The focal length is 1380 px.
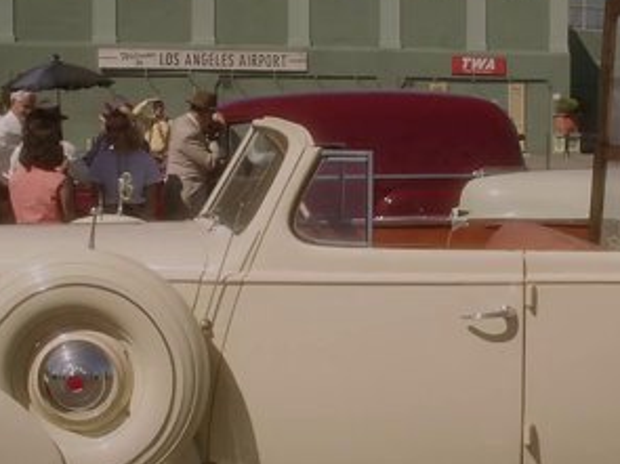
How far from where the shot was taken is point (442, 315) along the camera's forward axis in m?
4.33

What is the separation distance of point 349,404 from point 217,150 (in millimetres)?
7852

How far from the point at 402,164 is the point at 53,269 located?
704cm

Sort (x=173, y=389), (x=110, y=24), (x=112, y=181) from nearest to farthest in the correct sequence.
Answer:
(x=173, y=389) → (x=112, y=181) → (x=110, y=24)

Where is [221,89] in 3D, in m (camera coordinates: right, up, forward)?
(-2.71, 4.41, 42.99)

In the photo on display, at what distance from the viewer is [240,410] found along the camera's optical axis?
14.2 feet

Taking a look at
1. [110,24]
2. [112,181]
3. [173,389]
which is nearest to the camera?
[173,389]

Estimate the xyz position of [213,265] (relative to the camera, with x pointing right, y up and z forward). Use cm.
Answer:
(-31, -11, 440)

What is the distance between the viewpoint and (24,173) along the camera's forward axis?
820 centimetres

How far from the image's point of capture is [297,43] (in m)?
42.5

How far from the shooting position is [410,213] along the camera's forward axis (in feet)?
33.4

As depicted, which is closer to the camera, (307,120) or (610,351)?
(610,351)

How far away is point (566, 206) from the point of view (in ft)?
24.2

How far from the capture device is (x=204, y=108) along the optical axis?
37.9 feet

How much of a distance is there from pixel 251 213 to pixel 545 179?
3379 mm

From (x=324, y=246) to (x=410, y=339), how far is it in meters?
0.40

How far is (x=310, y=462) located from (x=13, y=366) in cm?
95

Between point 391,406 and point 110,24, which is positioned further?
point 110,24

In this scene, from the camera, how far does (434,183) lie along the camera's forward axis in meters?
10.6

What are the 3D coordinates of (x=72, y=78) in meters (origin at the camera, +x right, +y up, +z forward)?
(-3.04, 1.97, 18.00)

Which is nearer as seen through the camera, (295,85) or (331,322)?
(331,322)

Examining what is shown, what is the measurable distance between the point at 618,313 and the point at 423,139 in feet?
22.7

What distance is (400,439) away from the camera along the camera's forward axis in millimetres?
4334
